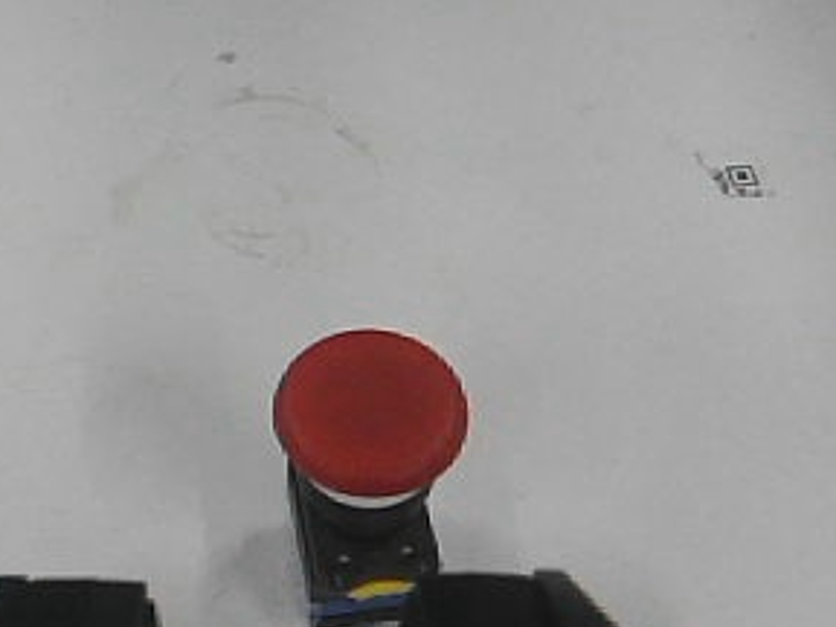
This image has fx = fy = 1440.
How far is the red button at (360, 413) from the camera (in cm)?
28.6
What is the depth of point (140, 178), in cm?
41.6
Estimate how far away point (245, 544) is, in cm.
34.6
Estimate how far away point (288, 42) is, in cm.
45.3
